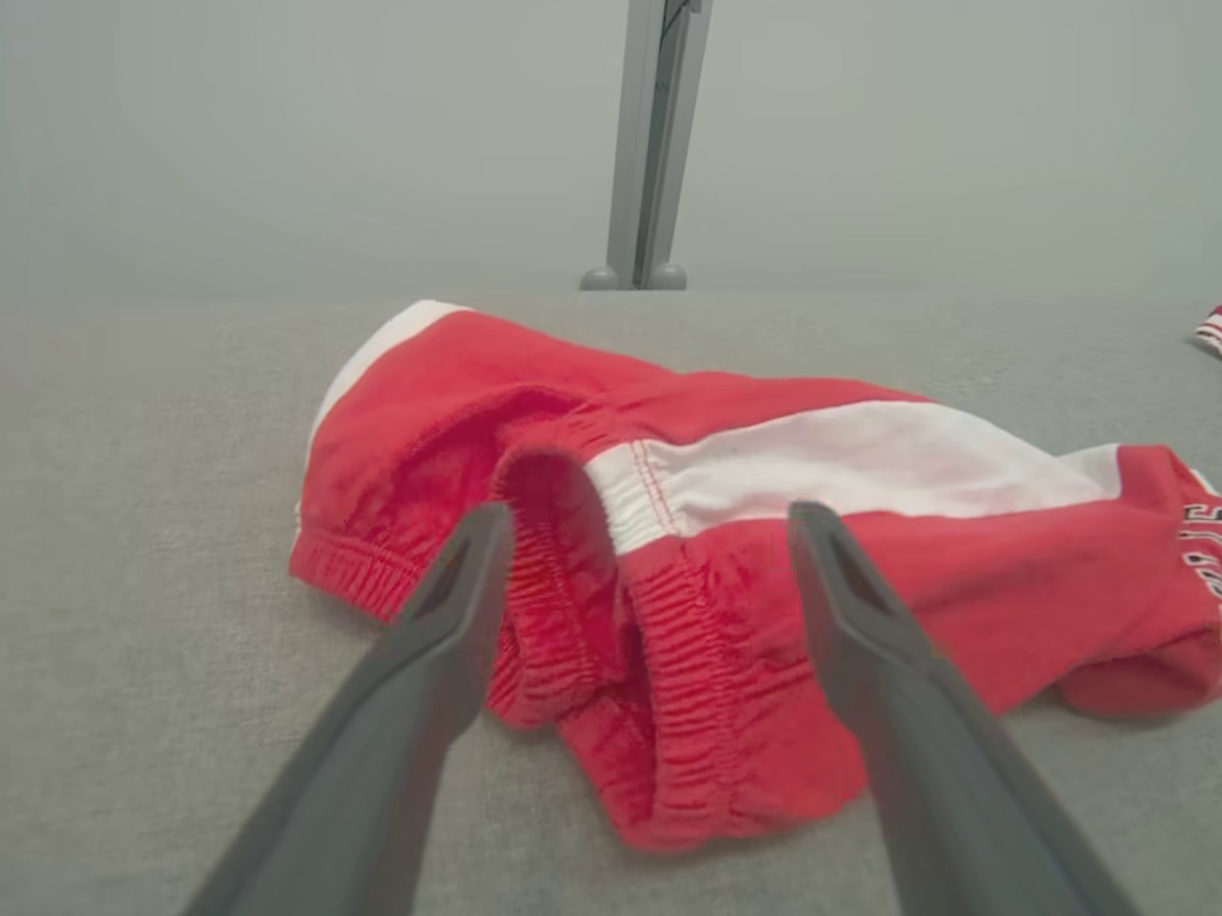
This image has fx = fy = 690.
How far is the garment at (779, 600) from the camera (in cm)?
17.0
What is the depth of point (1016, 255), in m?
0.818
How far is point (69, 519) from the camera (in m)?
0.212
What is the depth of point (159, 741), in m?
0.164
